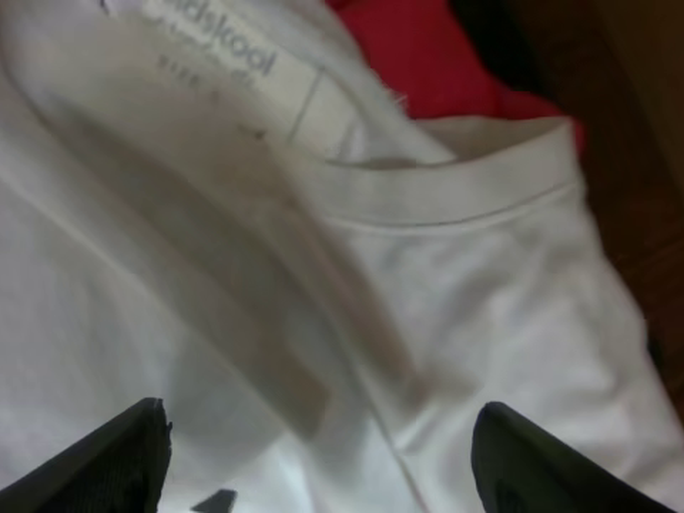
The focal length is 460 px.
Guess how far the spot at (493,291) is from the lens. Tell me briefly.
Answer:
Its depth is about 135 millimeters.
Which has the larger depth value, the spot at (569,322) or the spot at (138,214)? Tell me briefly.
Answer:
The spot at (569,322) sits farther back.
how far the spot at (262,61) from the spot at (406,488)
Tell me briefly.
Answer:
roughly 124 millimeters
